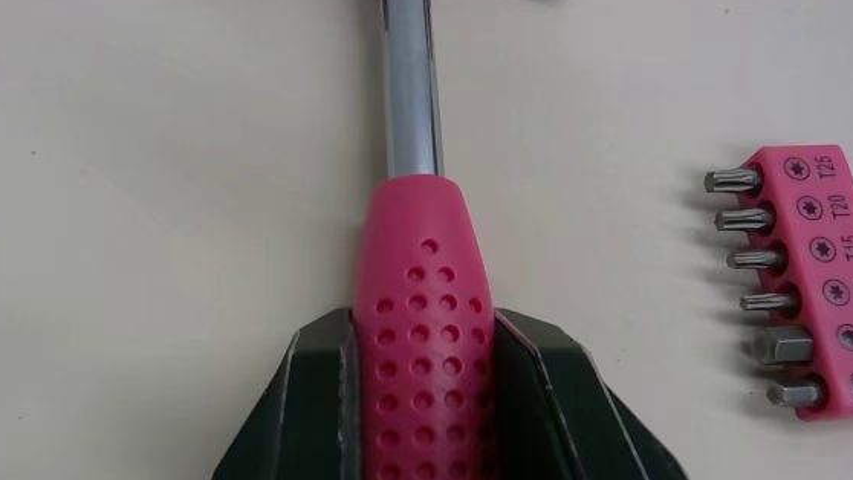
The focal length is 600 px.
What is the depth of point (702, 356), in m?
0.106
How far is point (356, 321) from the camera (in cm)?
8.7
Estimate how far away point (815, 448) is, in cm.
10.1
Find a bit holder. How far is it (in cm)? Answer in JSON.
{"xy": [814, 252], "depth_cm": 10.5}
